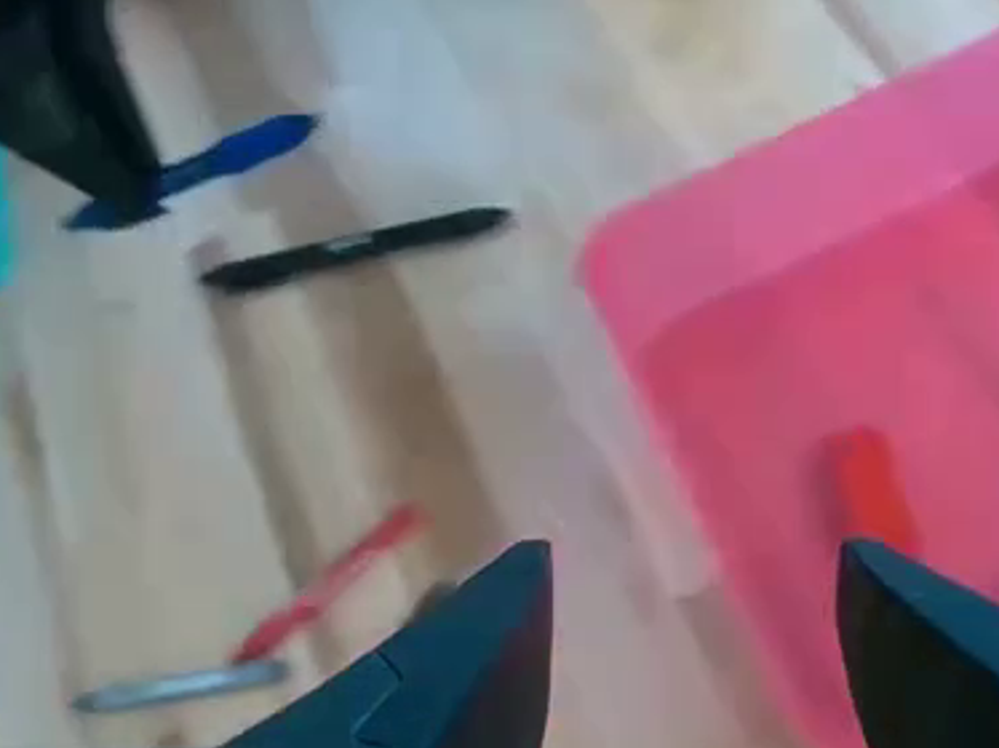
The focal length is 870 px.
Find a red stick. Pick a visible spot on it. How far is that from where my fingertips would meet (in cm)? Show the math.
Where the fingertips would meet: pixel (709, 574), depth: about 10.9 cm
Red stick: pixel (402, 522), depth: about 34.0 cm
Forward = object depth - fingertip depth = 34.0 - 10.9 = 23.1 cm
Right of the fingertips: about -9.8 cm
Down from the fingertips: about 1.9 cm
Total distance = sqrt(forward^2 + right^2 + down^2) = sqrt(23.1^2 + (-9.8)^2 + 1.9^2) = 25.2 cm
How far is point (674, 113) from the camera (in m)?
0.390
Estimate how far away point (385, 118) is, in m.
0.418
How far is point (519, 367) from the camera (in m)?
0.358
